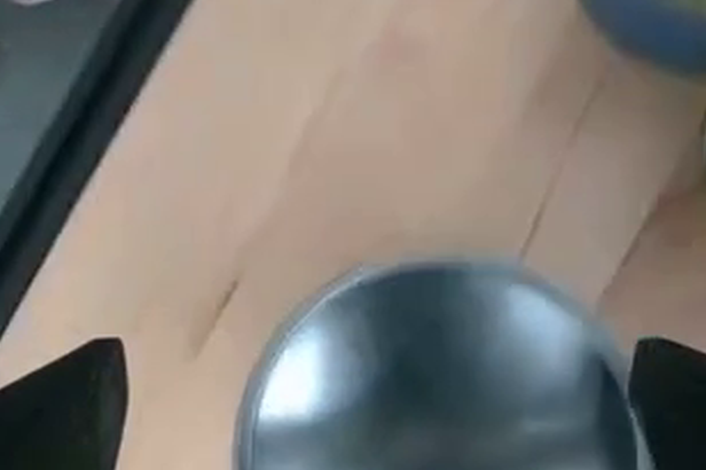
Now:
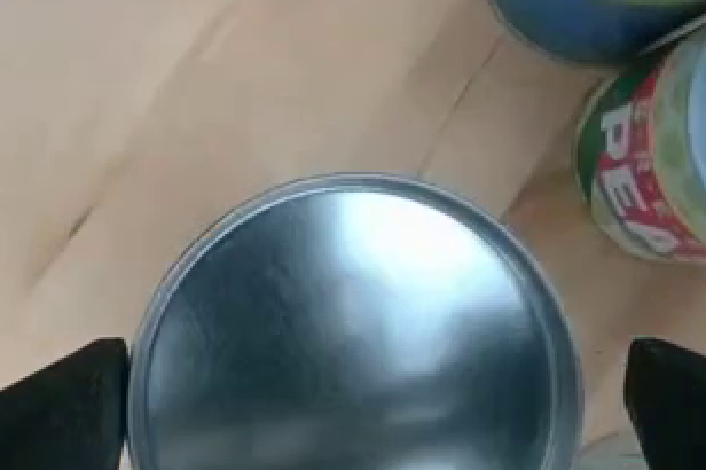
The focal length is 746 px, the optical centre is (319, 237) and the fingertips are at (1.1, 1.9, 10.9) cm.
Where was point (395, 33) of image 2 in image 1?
[504, 71]
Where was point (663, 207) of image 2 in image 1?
out of view
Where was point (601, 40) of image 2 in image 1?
out of view
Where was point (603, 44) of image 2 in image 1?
out of view
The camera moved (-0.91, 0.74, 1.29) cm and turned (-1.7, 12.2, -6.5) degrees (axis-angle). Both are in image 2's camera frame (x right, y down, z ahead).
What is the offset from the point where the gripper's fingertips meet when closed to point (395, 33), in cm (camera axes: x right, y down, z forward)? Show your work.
Match in image 1: (504, 71)
Lens distortion: small
Without the rotation = (504, 71) rotated by (1.7, -12.2, 6.5) degrees = (361, 66)
Disparity in x = 361 - 395 = -34 px
Pixels from centre = 361 - 319 = 42 px
Depth = (focal length * move right - pixels from centre * move ahead) / disparity = (746 * (-0.91) - 42 * 1.29) / (-34) = (-678.86 - 54.18) / (-34) = -733.04 / (-34) = 21.6 cm
Right of the camera = (x - centre x) * depth / focal length = (395 - 319) * 21.6 / 746 = 2.2 cm
Down from the camera = (y - centre y) * depth / focal length = (33 - 237) * 21.6 / 746 = -5.9 cm
Offset = (right, down, depth) - fingertips = (2.2, -5.9, 21.6) - (1.1, 1.9, 10.9) = (1.1, -7.8, 10.7) cm
Would closing now pinch that exact spot? no
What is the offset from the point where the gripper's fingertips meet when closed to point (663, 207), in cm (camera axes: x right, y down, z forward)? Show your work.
Match in image 1: out of view, so can't triangulate
Depth: about 17.8 cm
Right of the camera = (x - centre x) * depth / focal length = (663 - 319) * 17.8 / 746 = 8.2 cm
Down from the camera = (y - centre y) * depth / focal length = (207 - 237) * 17.8 / 746 = -0.7 cm
Offset = (right, down, depth) - fingertips = (8.2, -0.7, 17.8) - (1.1, 1.9, 10.9) = (7.1, -2.6, 6.9) cm
Would closing now pinch that exact spot? no
